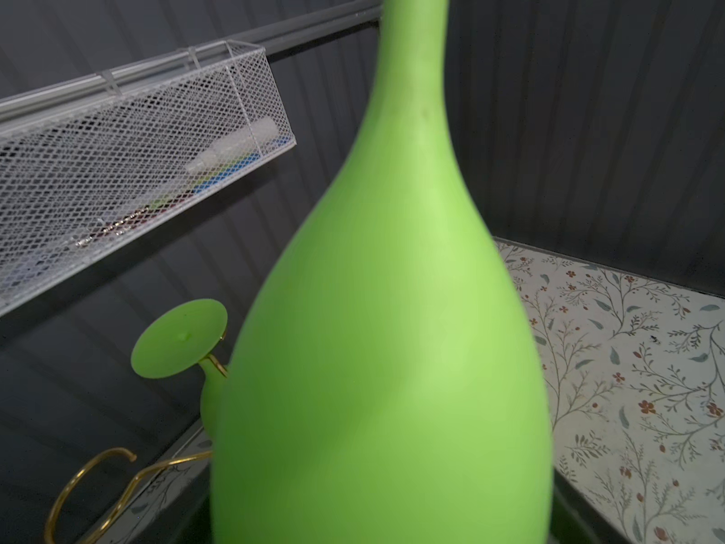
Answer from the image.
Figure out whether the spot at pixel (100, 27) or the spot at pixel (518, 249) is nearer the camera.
the spot at pixel (100, 27)
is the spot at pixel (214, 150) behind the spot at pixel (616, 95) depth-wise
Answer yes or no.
no
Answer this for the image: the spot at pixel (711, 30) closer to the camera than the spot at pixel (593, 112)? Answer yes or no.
yes
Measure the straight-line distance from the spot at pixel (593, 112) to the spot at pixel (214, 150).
60.9cm
